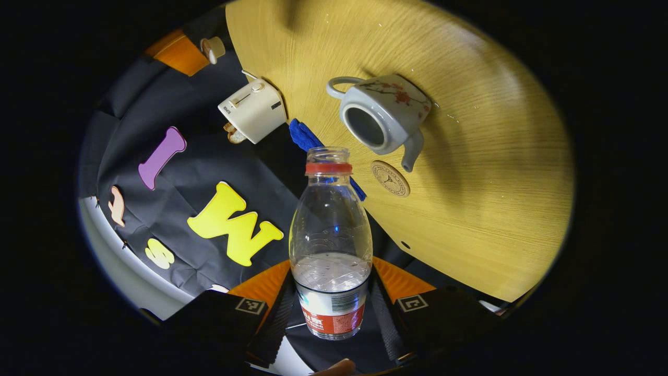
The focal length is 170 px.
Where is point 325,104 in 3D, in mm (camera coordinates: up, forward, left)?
(215, 324, 18)

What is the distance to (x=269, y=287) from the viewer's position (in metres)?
0.09

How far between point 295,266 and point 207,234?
0.70m

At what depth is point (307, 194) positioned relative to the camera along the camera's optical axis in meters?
0.10

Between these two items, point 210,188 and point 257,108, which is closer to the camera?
point 257,108

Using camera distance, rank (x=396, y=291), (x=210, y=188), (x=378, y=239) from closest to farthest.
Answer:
(x=396, y=291), (x=210, y=188), (x=378, y=239)

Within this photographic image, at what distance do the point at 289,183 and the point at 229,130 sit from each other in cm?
33.4

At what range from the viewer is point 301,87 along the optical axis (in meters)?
0.32

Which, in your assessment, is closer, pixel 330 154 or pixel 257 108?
pixel 330 154

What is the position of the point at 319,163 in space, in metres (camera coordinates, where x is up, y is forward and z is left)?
(0.018, 0.101, 0.009)

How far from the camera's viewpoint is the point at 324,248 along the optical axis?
0.308ft

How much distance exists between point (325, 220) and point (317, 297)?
0.214ft

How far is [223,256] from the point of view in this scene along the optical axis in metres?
0.58

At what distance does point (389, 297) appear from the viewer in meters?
0.07

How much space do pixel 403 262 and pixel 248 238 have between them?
0.80 m

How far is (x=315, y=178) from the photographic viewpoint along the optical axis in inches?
4.05

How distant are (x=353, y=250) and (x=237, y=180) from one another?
1.927 ft

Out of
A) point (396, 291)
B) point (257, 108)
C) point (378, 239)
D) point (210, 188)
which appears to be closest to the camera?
point (396, 291)

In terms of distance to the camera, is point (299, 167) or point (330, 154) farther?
point (299, 167)

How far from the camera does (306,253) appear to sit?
9.6cm

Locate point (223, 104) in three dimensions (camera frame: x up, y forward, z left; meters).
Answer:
(0.299, 0.361, 0.340)

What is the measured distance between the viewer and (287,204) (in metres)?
0.60

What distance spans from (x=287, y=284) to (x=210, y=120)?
68.3 cm
